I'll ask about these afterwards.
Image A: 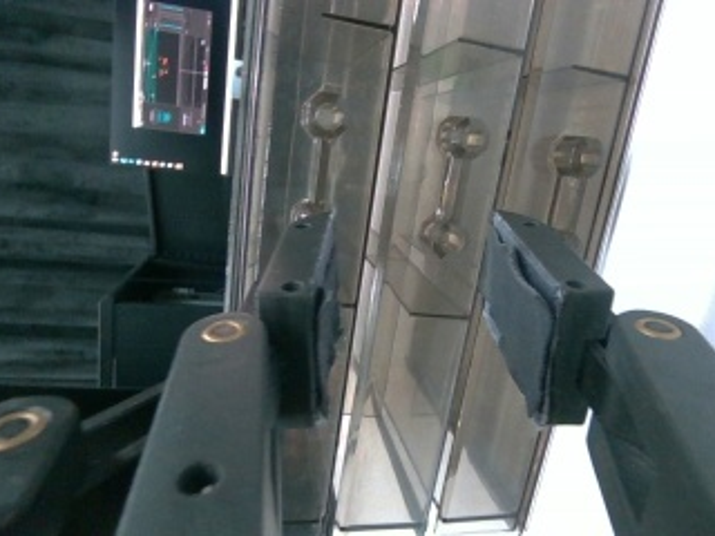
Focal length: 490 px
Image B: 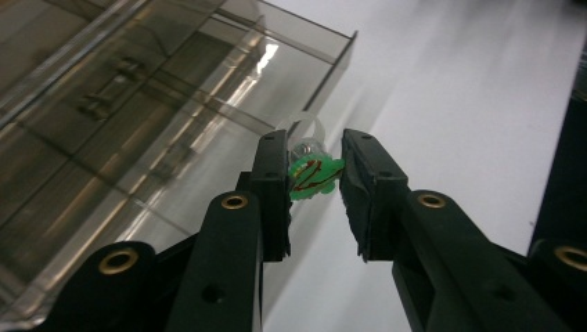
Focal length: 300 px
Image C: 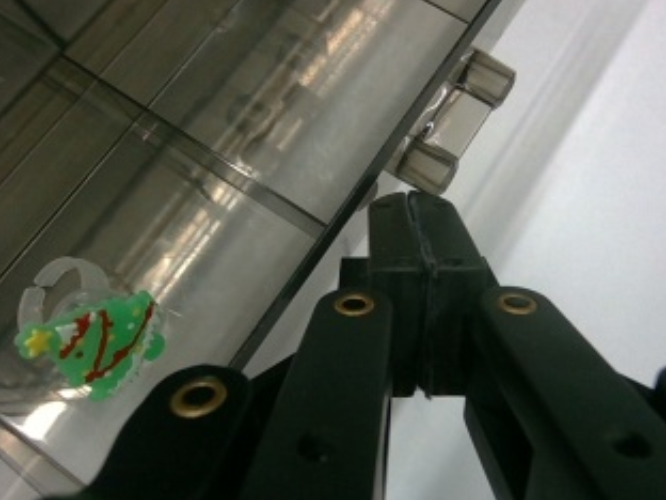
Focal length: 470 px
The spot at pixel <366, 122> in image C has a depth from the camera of 0.159 m.
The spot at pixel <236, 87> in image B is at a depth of 0.233 m.
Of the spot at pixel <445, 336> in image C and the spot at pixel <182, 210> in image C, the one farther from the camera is the spot at pixel <182, 210> in image C.
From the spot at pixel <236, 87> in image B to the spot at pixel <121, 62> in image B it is 0.100 m.
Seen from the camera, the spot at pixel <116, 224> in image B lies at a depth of 0.186 m.
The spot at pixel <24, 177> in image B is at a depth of 0.128 m.
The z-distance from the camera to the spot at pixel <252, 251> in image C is 0.151 m.
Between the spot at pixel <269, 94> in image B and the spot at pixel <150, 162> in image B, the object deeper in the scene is the spot at pixel <269, 94> in image B.
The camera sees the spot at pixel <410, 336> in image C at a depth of 0.083 m.
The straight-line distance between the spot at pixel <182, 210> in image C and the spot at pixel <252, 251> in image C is 0.028 m.
